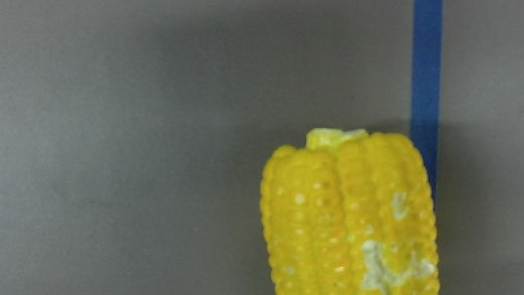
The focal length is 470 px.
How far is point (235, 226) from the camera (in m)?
0.170
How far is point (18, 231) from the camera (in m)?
0.170
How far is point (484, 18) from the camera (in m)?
0.161
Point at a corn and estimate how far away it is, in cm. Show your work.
Pixel: (347, 207)
Edges: (273, 278), (436, 271)
Apparent size = √((436 − 273)² + (278 − 271)²) = 163 px
Actual size ≈ 4.8 cm
Depth = focal length × actual size ÷ apparent size = 470 × 4.8 ÷ 163 = 13.8 cm
